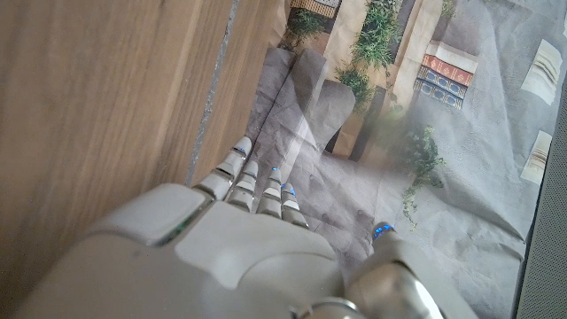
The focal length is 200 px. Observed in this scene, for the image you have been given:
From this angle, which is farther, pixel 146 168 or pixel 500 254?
pixel 500 254

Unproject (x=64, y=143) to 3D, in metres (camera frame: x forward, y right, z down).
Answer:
(0.105, -0.118, -0.011)

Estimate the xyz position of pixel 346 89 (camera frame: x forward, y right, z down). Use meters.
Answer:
(0.506, 0.153, -0.181)

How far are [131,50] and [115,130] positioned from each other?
50 mm

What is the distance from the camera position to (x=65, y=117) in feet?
0.337

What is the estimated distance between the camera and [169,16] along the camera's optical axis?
156mm

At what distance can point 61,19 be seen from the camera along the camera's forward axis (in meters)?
0.091

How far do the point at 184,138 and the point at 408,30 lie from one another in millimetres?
613

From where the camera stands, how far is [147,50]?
0.468ft

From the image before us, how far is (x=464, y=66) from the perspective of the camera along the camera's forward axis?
52.5 centimetres

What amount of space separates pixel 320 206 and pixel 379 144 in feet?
0.713

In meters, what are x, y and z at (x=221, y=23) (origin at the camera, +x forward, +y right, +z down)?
(0.243, -0.079, -0.162)

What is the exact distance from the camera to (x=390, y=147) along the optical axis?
51.9 cm

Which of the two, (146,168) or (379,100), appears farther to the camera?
(379,100)

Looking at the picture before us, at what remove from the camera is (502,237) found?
21.10 inches

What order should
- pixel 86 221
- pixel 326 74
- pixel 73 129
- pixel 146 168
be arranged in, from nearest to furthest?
pixel 73 129 → pixel 86 221 → pixel 146 168 → pixel 326 74

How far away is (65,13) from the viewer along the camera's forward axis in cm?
9.2

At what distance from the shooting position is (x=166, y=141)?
0.192 meters

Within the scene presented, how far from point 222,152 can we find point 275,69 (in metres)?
0.279

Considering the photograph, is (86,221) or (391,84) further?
(391,84)

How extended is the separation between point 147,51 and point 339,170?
1.556ft

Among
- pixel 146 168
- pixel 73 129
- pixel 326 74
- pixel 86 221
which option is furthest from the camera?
pixel 326 74

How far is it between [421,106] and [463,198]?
0.831ft
